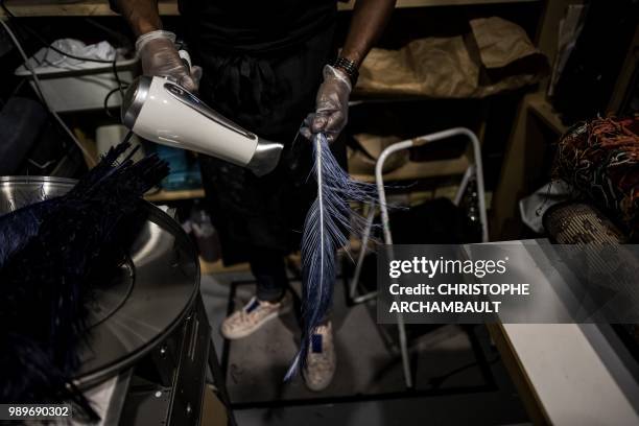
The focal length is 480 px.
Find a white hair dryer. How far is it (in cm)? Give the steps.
Position in the image: (192, 125)
Endpoints: (125, 94), (278, 161)
Span in pixels = √((278 − 125)² + (161 − 94)²) = 167 px
True span ≈ 25.6 cm
Depth = focal length × true span / span in pixels = 480 × 25.6 / 167 = 73.6 cm
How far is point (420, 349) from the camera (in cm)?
133.9
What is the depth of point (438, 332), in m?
1.382
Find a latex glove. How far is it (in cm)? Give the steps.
Position in the image: (329, 105)
Endpoints: (310, 138), (340, 71)
Span in pixels = √((340 − 310)² + (138 − 71)²) = 73 px
True span ≈ 13.3 cm
Depth = focal length × true span / span in pixels = 480 × 13.3 / 73 = 87.5 cm
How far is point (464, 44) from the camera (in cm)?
122.2
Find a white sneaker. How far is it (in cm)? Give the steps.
Position in the image: (321, 359)
Endpoints: (315, 391), (328, 323)
Span in pixels = √((328 − 315)² + (391 − 323)²) = 69 px
True span ≈ 18.2 cm
Depth = focal length × true span / span in pixels = 480 × 18.2 / 69 = 126.6 cm
